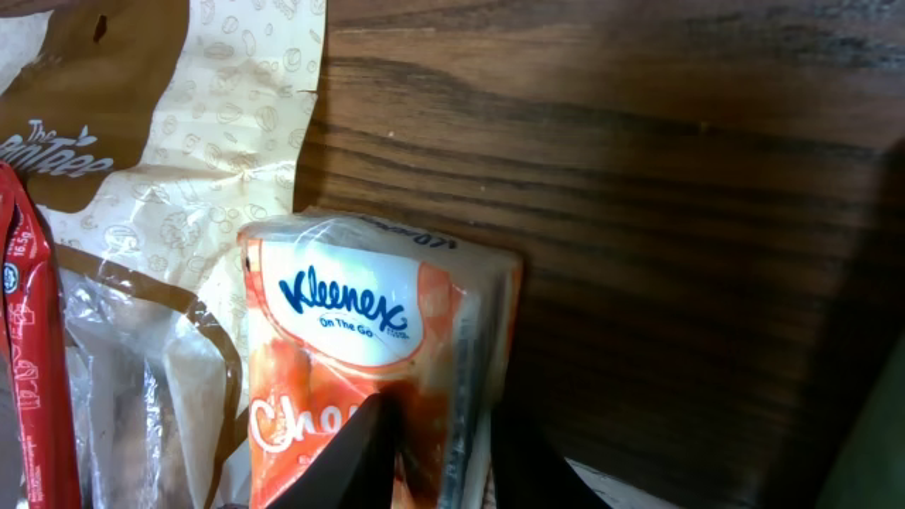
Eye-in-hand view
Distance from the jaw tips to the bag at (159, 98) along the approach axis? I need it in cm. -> 4.4 centimetres or so.
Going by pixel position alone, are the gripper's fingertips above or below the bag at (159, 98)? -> The gripper's fingertips appear below the bag at (159, 98) in the photo.
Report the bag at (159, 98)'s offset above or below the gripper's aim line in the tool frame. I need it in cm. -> The gripper should go 5.9 centimetres up.
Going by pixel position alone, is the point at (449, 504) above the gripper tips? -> Nope.
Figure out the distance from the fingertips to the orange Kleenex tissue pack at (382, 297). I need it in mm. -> It measures 34 millimetres.
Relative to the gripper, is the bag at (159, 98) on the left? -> yep
